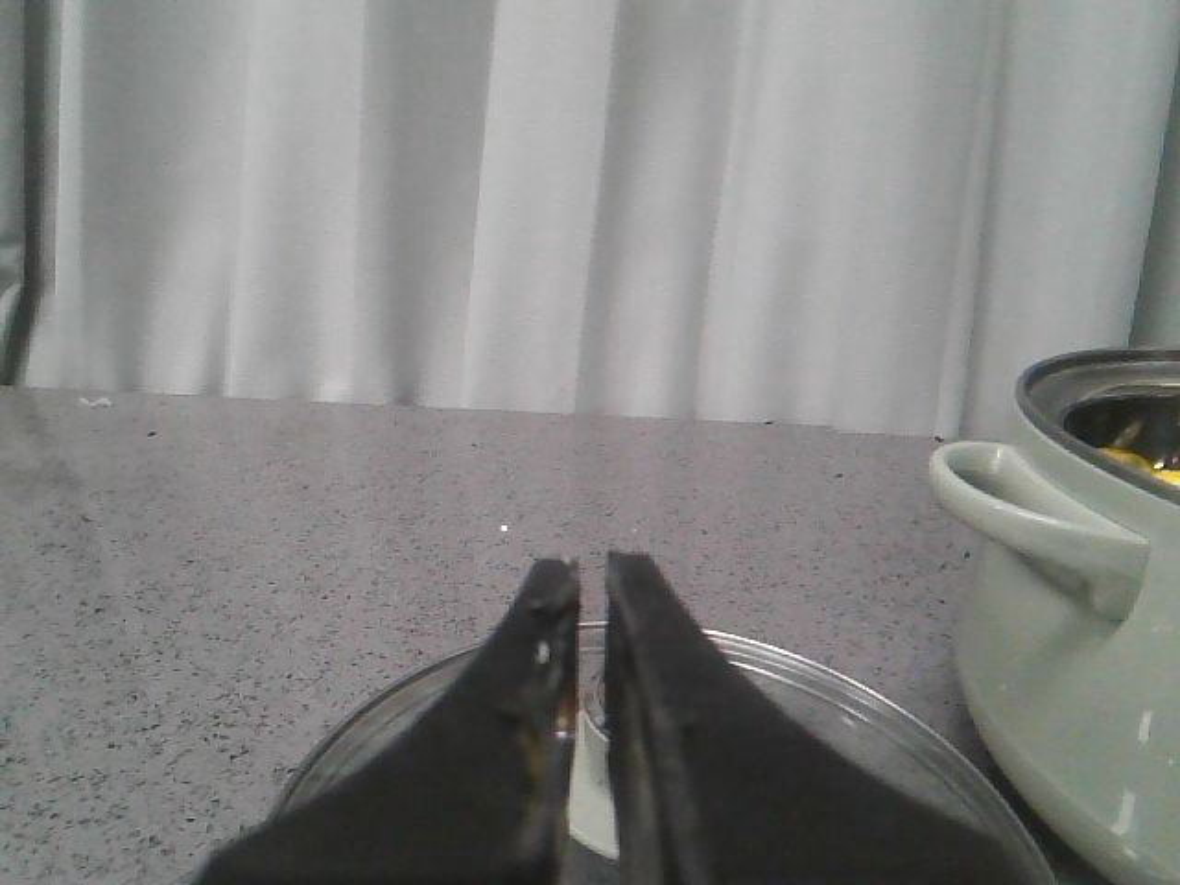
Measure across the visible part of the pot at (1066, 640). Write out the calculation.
True size: about 17.8 cm
Edge pixels: (1055, 358), (1055, 828)
Size in pixels = 828 - 358 = 470 px
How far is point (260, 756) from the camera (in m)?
0.332
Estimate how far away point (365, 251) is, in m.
0.665
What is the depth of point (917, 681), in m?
0.390
